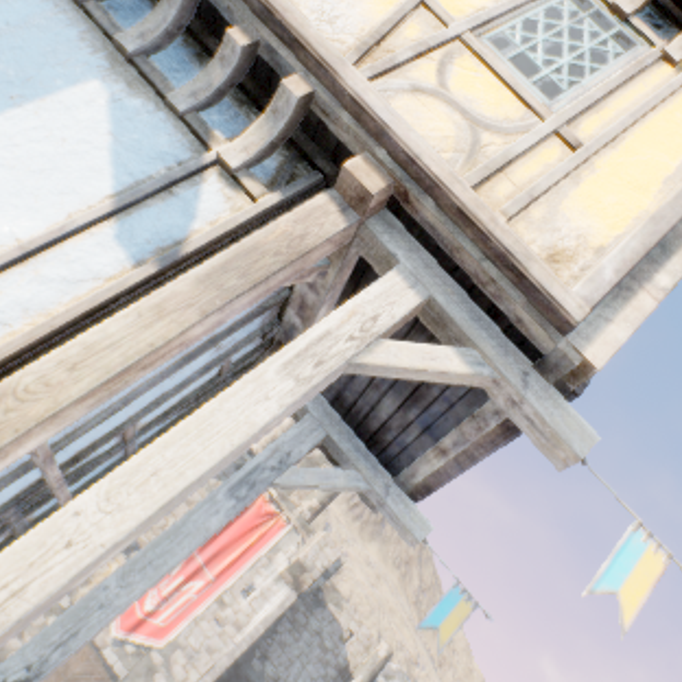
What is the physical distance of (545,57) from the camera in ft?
14.3

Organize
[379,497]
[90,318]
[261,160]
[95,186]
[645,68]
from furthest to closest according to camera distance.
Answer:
[379,497], [645,68], [261,160], [95,186], [90,318]

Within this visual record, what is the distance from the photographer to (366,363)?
12.2 ft

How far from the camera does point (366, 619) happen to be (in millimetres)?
74727

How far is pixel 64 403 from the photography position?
3.27 m

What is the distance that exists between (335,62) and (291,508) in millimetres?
36361

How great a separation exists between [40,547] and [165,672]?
117 feet

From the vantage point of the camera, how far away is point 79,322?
363 cm

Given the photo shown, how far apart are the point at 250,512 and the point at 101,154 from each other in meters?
35.2

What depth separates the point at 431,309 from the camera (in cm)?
399

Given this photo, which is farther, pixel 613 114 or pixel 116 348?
pixel 613 114

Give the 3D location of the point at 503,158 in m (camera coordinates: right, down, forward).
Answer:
(0.95, -1.06, 3.86)

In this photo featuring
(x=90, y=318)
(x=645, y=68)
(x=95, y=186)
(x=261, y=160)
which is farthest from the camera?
(x=645, y=68)

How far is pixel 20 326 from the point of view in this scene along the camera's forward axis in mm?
3558

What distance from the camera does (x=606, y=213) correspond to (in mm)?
3932

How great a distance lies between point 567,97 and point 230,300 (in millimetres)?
2523

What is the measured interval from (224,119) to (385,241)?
4.26ft

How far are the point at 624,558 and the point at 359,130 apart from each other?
2736 mm

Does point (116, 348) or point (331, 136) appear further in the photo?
point (331, 136)

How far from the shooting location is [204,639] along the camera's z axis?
36.0 meters

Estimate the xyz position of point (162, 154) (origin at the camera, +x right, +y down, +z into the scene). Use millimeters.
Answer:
(-1010, -1104, 4102)

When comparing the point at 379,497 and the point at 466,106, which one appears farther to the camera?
the point at 379,497

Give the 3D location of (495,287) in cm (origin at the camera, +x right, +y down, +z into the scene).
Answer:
(85, -30, 373)
